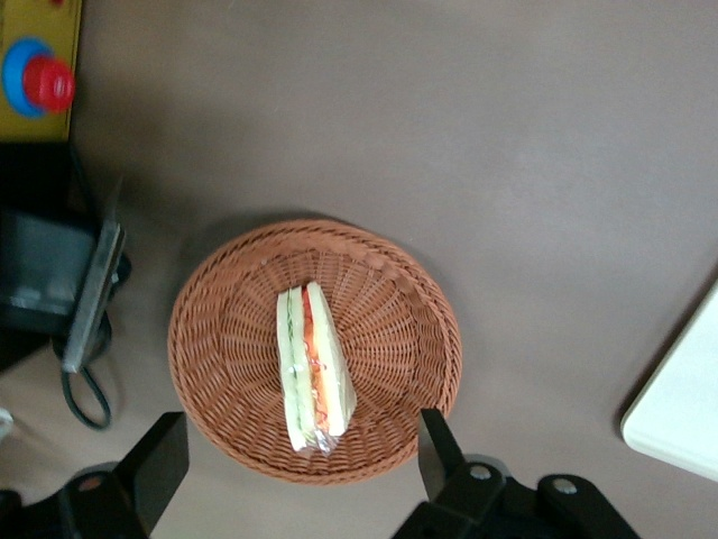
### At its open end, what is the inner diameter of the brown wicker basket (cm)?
About 27.3 centimeters.

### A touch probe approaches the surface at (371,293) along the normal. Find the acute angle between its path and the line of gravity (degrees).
About 5 deg.

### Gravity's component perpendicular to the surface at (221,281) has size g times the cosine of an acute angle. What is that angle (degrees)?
About 62 deg.

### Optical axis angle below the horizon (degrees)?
About 73 deg.

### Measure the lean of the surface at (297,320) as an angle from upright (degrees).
About 40 deg.

